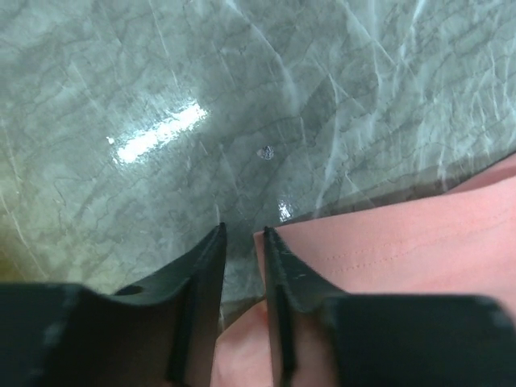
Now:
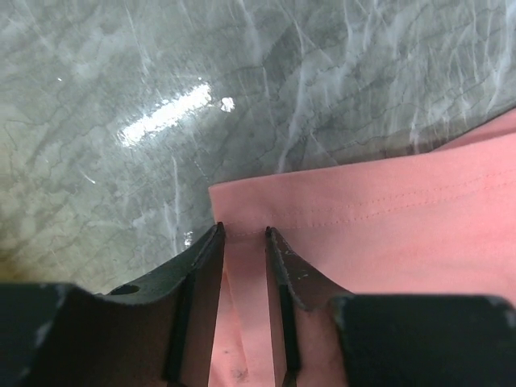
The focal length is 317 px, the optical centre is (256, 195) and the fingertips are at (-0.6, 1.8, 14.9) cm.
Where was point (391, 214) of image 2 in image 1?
[427, 246]
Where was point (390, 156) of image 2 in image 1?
[420, 191]
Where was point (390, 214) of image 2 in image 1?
[426, 247]
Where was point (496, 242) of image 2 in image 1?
out of view
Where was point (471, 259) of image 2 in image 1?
[501, 285]
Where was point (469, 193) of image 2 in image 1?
[498, 224]
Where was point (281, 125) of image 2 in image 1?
[318, 169]
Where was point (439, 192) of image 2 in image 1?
[470, 224]
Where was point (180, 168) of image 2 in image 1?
[222, 214]
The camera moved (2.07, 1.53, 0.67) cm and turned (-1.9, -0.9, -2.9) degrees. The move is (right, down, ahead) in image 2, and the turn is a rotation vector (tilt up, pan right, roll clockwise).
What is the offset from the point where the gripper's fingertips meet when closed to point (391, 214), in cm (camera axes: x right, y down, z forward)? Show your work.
Same point in image 1: (427, 246)
Lens distortion: small
Corrected for the turn = (427, 246) rotated by (1.9, 0.9, 2.9) degrees = (430, 244)
Shift in x = 430 - 391 = 39 px
Pixels from centre = 430 - 256 = 174 px
Depth = (focal length · move right - pixels from centre · move ahead) / shift = (317 · 2.07 - 174 · 0.67) / 39 = (656.19 - 116.58) / 39 = 539.61 / 39 = 13.8 cm
Right of the camera = (x - centre x) · depth / focal length = (391 - 256) · 13.8 / 317 = 5.9 cm
Down from the camera = (y - centre y) · depth / focal length = (214 - 195) · 13.8 / 317 = 0.8 cm
Offset = (right, down, depth) - fingertips = (5.9, 0.8, 13.8) - (-0.6, 1.8, 14.9) = (6.5, -1.0, -1.1) cm
Between the fingers? no
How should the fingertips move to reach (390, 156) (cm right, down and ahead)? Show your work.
Same point in image 1: (420, 191)
Lens distortion: small
Corrected for the turn = (420, 191) rotated by (1.9, 0.9, 2.9) degrees = (427, 189)
Shift in x = 427 - 390 = 37 px
Pixels from centre = 427 - 256 = 171 px
Depth = (focal length · move right - pixels from centre · move ahead) / shift = (317 · 2.07 - 171 · 0.67) / 37 = (656.19 - 114.57) / 37 = 541.62 / 37 = 14.6 cm
Right of the camera = (x - centre x) · depth / focal length = (390 - 256) · 14.6 / 317 = 6.2 cm
Down from the camera = (y - centre y) · depth / focal length = (156 - 195) · 14.6 / 317 = -1.8 cm
Offset = (right, down, depth) - fingertips = (6.2, -1.8, 14.6) - (-0.6, 1.8, 14.9) = (6.8, -3.6, -0.3) cm
Between the fingers? no
